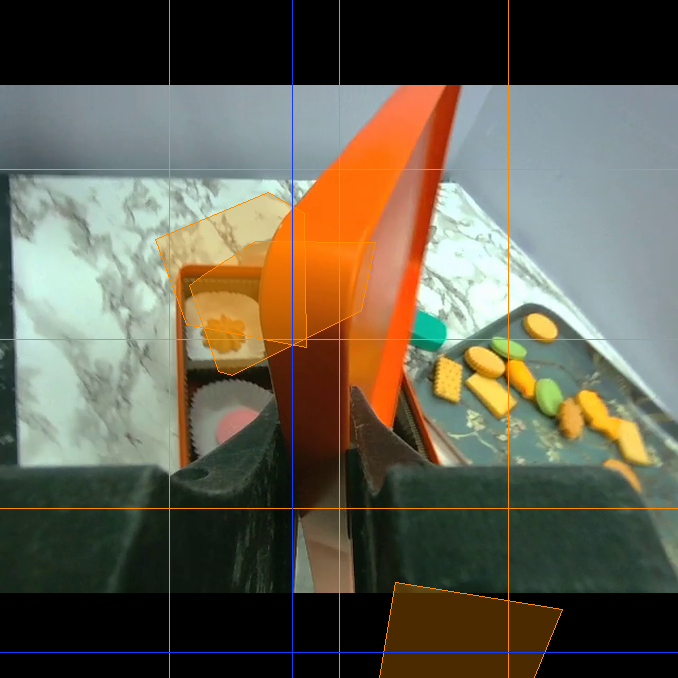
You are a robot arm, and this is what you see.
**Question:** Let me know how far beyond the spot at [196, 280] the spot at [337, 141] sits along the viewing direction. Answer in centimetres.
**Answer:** With the spot at [196, 280] set to zero depth, the spot at [337, 141] sits at 27.3 cm.

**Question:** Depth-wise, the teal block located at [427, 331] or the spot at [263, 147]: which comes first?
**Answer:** The nearer to the camera, of the teal block located at [427, 331] and the spot at [263, 147], is the teal block located at [427, 331].

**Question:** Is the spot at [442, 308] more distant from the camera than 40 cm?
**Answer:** Yes

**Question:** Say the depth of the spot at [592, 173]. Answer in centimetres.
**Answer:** Relative to the camera, the spot at [592, 173] sits at a depth of 60.4 cm.

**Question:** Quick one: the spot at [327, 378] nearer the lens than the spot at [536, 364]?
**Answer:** Yes

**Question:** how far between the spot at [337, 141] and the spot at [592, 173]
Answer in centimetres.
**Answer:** Measured point to point, the spot at [337, 141] and the spot at [592, 173] are 39.1 cm apart.

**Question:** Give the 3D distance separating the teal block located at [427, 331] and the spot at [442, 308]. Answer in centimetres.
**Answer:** The straight-line distance between the teal block located at [427, 331] and the spot at [442, 308] is 8.1 cm.

